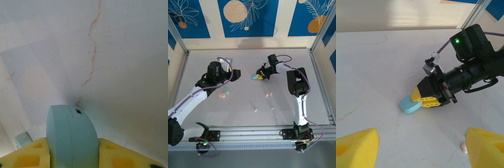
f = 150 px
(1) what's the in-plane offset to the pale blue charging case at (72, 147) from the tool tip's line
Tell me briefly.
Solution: That's 0.2cm left and 1.6cm up.
